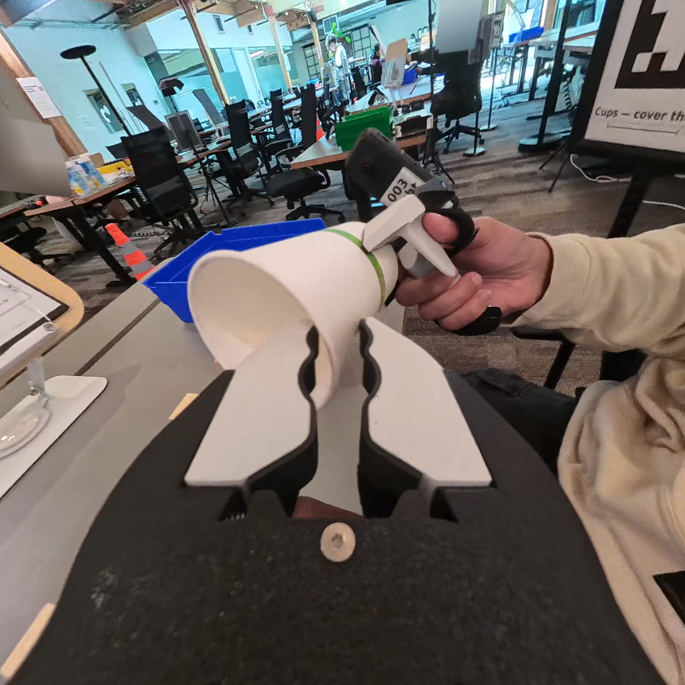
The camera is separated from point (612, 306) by 275mm.
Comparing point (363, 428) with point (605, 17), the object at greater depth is point (605, 17).
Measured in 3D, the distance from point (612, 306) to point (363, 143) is 279mm.
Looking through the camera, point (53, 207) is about 2264mm away.
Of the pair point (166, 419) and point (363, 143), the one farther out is point (166, 419).
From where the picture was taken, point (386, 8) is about 4770mm away.
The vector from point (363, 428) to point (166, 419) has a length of 424mm.
